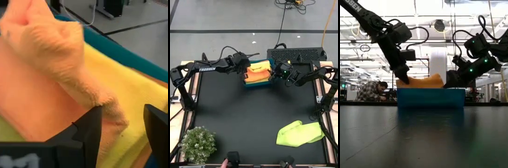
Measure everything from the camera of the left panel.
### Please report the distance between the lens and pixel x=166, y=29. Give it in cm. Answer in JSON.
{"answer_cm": 237.3}

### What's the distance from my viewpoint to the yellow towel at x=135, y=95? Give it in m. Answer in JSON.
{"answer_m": 0.145}

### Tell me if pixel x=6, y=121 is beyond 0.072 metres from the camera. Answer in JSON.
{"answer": true}

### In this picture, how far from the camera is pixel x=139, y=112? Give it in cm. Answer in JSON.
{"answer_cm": 13.3}

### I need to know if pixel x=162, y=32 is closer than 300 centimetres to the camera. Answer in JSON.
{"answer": true}

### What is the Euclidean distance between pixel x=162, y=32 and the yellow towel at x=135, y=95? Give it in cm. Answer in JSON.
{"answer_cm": 263.7}

